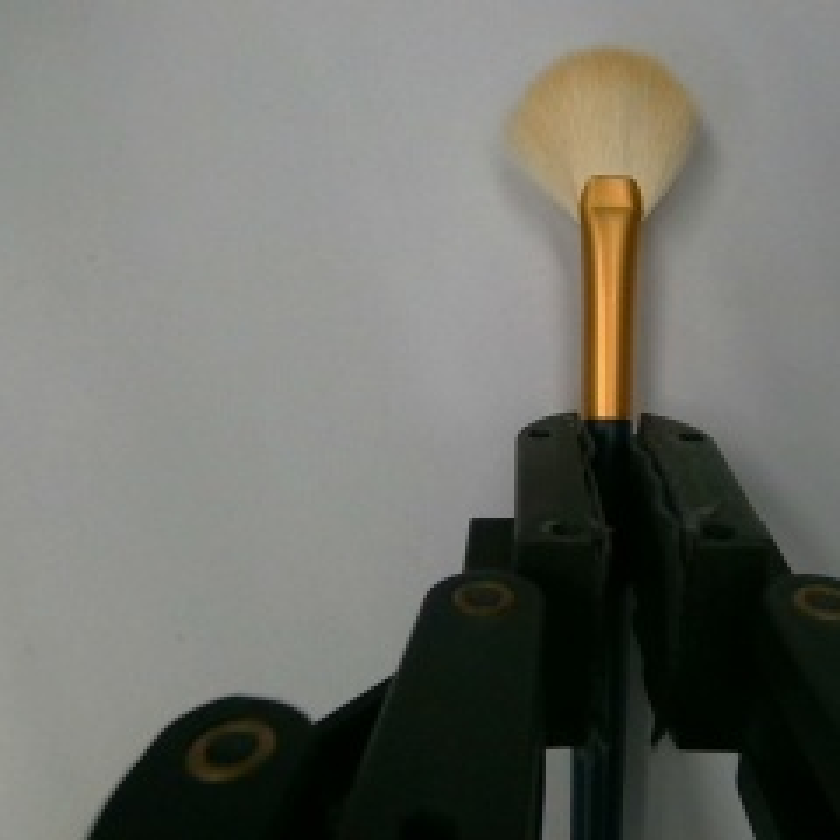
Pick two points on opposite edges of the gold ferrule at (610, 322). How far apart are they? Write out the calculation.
Real span ≈ 2.8 cm
Edge pixels: (610, 176), (610, 418)
Apparent span = 418 − 176 = 242 px
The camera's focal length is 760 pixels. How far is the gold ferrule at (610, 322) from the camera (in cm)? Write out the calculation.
Distance from the camera = focal length × real span ÷ apparent span = 760 × 2.8 ÷ 242 = 8.8 cm
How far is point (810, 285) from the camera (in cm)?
11.5
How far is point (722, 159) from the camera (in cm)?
11.9
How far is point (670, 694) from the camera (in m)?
0.073
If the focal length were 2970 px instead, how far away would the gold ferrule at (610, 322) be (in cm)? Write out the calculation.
Distance from the camera = focal length × real span ÷ apparent span = 2970 × 2.8 ÷ 242 = 34.4 cm
